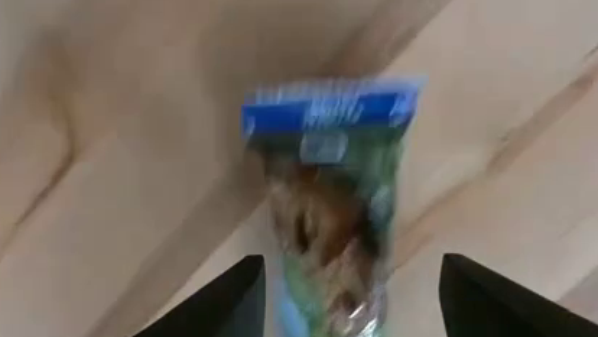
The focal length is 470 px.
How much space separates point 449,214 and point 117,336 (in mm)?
108

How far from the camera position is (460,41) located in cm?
12.5

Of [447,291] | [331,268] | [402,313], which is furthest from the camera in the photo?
[402,313]

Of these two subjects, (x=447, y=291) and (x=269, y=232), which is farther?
(x=269, y=232)

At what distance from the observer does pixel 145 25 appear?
4.76 inches

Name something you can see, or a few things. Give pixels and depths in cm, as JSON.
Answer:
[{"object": "shiny blue wrapper", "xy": [330, 191], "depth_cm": 11.7}]

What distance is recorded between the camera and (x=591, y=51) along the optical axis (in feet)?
0.417

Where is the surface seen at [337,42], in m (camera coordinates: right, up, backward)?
(0.010, 0.033, -0.124)

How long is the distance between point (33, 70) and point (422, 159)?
0.106 m

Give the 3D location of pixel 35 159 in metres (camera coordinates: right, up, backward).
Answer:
(-0.072, 0.002, -0.128)

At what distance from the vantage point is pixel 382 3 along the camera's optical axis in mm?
122

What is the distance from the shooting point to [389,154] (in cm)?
11.7

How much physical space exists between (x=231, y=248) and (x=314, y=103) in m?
0.051

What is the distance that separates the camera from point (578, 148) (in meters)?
0.134

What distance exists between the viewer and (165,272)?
138mm

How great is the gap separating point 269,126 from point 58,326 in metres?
0.091

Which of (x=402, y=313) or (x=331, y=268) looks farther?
(x=402, y=313)

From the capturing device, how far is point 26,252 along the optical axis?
13.4 cm
